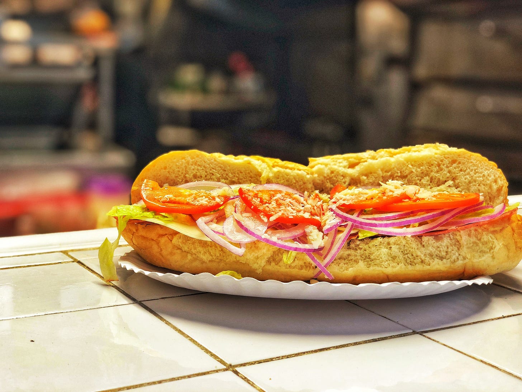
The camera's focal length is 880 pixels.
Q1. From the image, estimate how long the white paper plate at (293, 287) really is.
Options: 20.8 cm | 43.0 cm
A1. 20.8 cm

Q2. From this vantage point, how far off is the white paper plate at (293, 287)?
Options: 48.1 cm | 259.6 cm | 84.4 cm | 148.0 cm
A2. 48.1 cm

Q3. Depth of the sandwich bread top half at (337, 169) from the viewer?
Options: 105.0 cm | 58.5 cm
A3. 58.5 cm

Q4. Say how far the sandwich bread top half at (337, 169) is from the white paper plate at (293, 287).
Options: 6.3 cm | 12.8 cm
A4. 12.8 cm

